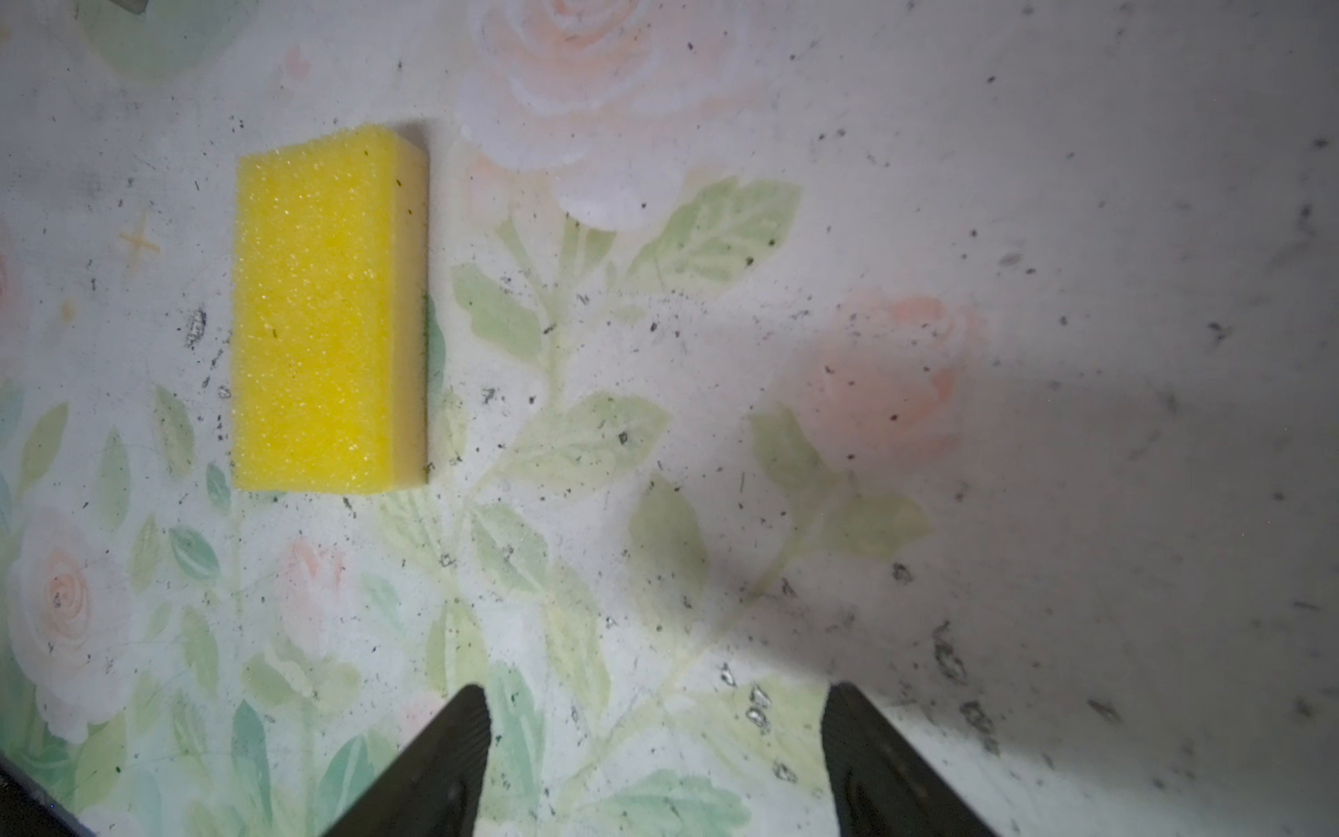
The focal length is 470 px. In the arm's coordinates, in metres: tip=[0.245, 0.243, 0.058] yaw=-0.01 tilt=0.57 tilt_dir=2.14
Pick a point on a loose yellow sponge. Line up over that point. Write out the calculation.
Loose yellow sponge: pixel (329, 312)
Where the gripper would land: (705, 623)
Error right in the image ≈ -0.124 m
Error up in the image ≈ 0.093 m
Image right, in the arm's axes = (cos(yaw), sin(yaw)) = (cos(-0.01), sin(-0.01)) = (1.000, -0.010)
Image up, in the arm's axes = (-sin(yaw), cos(yaw)) = (0.010, 1.000)
Move = error right * image right + error up * image up = -0.124 * (1.000, -0.010) + 0.093 * (0.010, 1.000) = (-0.123, 0.094) m
New position = tip + move = (0.245, 0.243) + (-0.123, 0.094) = (0.122, 0.337) m
Length of the move = sqrt((-0.123)^2 + 0.094^2) = 0.155 m
Lined up before moving (within 0.02 m)? 0.155 >= 0.02, so no
